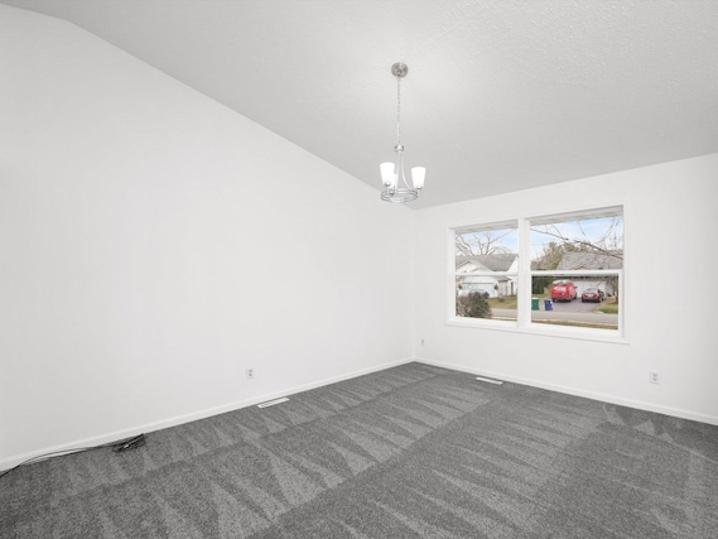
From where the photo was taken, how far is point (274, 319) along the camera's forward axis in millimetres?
3908

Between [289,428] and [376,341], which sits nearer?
[289,428]

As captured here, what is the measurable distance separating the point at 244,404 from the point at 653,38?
14.2 ft

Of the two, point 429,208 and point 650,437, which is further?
point 429,208

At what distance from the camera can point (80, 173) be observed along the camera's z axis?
285cm

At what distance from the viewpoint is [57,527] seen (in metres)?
1.92

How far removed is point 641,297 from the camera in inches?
131

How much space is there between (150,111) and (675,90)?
4.14 meters

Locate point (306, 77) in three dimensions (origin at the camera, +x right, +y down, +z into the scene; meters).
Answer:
(-0.45, -1.65, 3.01)

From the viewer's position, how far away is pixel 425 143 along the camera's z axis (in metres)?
3.61

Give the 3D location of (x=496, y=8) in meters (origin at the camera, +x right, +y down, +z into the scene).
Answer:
(0.83, -1.57, 2.05)

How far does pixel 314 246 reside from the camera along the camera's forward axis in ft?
14.1

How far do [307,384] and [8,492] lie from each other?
2.46 m

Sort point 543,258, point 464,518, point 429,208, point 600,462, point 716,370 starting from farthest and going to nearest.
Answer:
1. point 429,208
2. point 543,258
3. point 716,370
4. point 600,462
5. point 464,518

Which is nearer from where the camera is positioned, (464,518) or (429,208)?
(464,518)

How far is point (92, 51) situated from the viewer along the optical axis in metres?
2.93

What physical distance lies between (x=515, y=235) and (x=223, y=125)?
12.2 feet

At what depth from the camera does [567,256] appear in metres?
4.04

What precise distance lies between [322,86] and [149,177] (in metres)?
1.72

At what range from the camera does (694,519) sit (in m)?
1.80

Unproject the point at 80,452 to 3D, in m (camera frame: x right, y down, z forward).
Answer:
(-2.10, 1.38, 2.74)

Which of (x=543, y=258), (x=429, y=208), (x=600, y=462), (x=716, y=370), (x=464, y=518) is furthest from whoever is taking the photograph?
(x=429, y=208)

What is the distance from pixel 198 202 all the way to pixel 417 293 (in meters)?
3.41
